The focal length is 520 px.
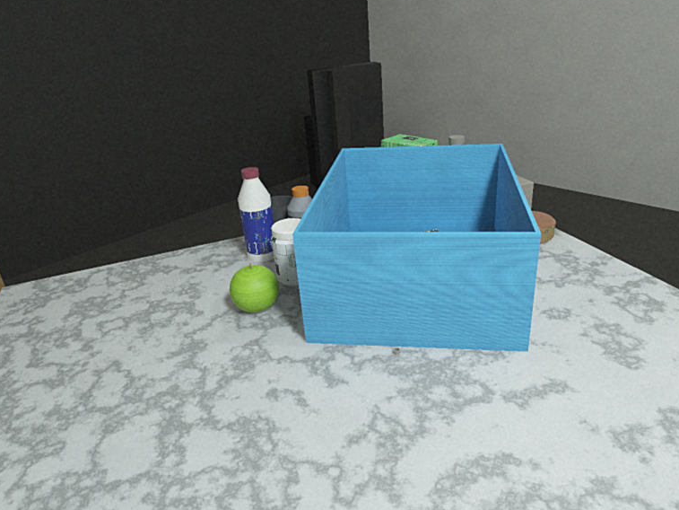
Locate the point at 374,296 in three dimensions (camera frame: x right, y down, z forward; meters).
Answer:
(0.046, 0.055, 0.679)

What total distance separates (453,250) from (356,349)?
19.5cm

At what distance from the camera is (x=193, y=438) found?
0.59 m

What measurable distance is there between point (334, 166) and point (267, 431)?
0.48 meters

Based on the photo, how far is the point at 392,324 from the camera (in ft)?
2.28

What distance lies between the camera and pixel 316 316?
2.327ft

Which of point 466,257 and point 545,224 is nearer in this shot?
point 466,257

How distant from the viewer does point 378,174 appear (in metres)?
1.01

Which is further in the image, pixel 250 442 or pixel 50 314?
pixel 50 314

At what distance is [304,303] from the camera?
0.70 metres

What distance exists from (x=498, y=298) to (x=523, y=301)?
3.1cm

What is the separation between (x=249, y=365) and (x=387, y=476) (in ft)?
0.83

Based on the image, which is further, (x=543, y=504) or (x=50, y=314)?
(x=50, y=314)

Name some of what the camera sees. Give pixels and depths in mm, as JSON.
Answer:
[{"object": "bottle", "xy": [256, 216], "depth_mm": 934}]

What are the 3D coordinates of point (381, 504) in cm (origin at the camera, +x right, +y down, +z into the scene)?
(4.0, 23.7, 49.2)

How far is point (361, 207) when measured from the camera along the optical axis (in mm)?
1052

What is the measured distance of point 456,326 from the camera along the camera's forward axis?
0.68m

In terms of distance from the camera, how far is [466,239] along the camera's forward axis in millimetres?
622
